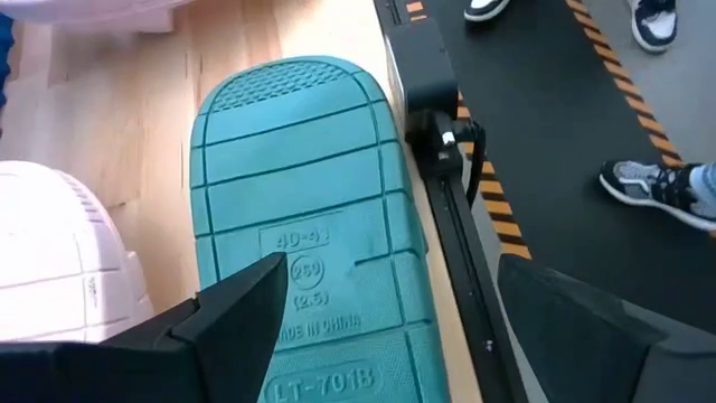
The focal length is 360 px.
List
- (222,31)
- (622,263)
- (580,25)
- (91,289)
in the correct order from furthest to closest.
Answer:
(580,25)
(622,263)
(222,31)
(91,289)

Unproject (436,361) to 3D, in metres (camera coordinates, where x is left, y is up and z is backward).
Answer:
(-0.025, -0.052, -0.120)

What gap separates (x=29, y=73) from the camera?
0.307 m

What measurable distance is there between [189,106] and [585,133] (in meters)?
1.048

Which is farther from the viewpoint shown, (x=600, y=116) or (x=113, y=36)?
(x=600, y=116)

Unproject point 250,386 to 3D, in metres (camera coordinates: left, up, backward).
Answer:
(0.025, -0.041, -0.081)

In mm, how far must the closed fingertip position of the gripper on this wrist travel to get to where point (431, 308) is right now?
29

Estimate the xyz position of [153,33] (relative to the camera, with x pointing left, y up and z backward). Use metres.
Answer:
(0.166, 0.138, -0.288)

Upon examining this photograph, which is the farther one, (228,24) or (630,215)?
(630,215)

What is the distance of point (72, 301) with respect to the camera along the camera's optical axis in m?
0.158

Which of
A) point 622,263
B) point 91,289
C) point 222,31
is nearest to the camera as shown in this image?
point 91,289

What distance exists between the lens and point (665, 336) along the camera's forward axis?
0.060 meters

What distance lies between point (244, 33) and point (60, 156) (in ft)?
0.552

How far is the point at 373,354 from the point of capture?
0.409 feet

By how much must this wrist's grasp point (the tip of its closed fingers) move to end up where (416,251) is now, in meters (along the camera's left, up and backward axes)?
(-0.011, 0.002, -0.027)

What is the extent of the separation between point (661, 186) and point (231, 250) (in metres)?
1.033

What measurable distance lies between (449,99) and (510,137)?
3.122 feet

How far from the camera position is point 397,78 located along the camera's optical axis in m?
0.168

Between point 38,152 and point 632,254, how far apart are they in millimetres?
1108

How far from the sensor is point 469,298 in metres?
0.182

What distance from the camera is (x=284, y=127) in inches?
6.73

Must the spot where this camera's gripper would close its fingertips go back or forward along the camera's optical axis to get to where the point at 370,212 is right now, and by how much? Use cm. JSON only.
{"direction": "forward", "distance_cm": 3.3}

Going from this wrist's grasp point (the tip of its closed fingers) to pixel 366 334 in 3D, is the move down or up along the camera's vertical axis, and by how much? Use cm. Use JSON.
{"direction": "down", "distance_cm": 2.7}

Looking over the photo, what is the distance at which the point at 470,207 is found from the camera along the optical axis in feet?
0.658

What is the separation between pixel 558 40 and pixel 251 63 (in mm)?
1145

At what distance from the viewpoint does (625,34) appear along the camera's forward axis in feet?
3.564

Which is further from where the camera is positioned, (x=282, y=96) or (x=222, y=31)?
(x=222, y=31)
